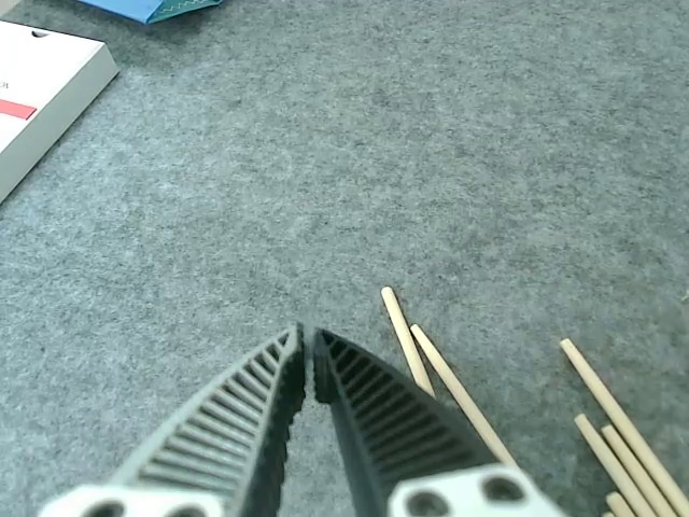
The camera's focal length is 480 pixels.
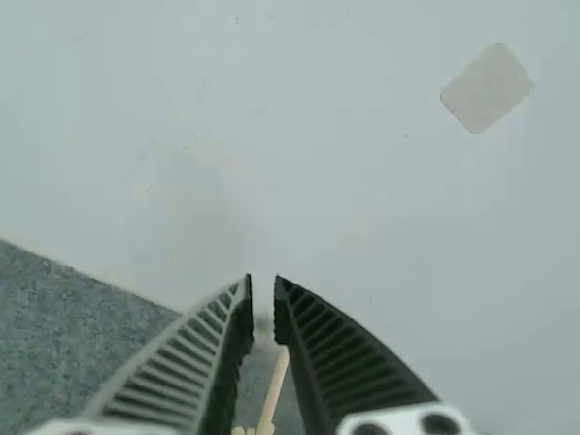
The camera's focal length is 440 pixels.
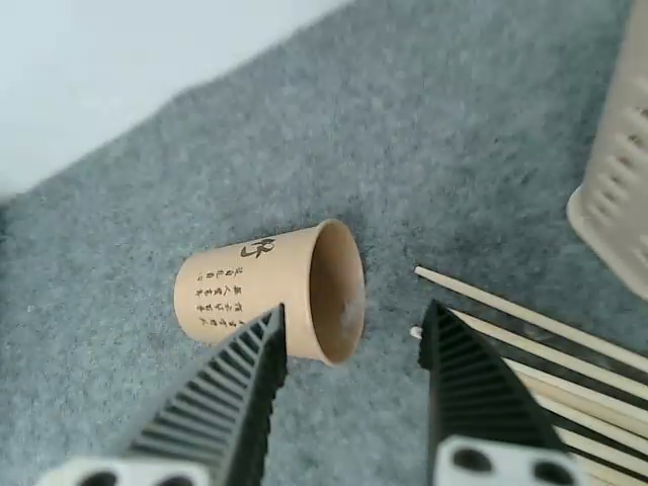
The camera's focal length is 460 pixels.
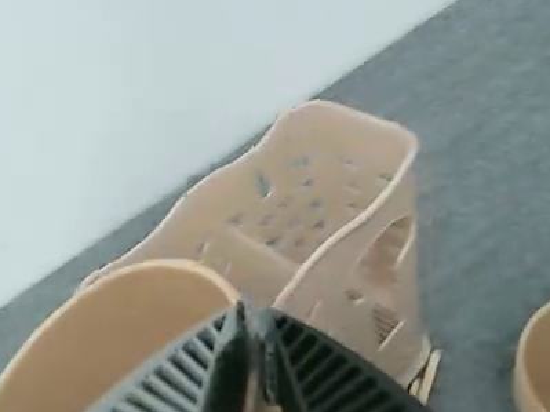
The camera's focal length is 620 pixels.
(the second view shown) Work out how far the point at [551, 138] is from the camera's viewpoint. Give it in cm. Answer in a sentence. Relative to the camera, the point at [551, 138] sits at a depth of 38.2 cm.
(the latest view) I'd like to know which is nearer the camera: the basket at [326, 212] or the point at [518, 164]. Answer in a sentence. Of the basket at [326, 212] and the point at [518, 164], the camera is closer to the basket at [326, 212].
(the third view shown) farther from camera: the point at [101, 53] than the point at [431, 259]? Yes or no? Yes
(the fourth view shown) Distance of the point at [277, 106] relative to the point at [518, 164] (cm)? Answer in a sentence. The point at [518, 164] and the point at [277, 106] are 22.1 cm apart.
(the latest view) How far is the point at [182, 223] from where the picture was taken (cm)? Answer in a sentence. The estimated depth of the point at [182, 223] from the camera is 27.4 cm.
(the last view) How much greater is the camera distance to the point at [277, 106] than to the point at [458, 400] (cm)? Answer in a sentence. The depth of the point at [277, 106] exceeds that of the point at [458, 400] by 23.1 cm.
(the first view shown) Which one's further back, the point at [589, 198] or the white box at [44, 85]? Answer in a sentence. Out of the point at [589, 198] and the white box at [44, 85], the one further from the camera is the white box at [44, 85].
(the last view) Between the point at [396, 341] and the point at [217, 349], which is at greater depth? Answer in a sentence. Of the point at [396, 341] and the point at [217, 349], the more remote from the camera is the point at [396, 341].
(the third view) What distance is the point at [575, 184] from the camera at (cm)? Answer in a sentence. The range from the camera to the point at [575, 184] is 24.2 cm.
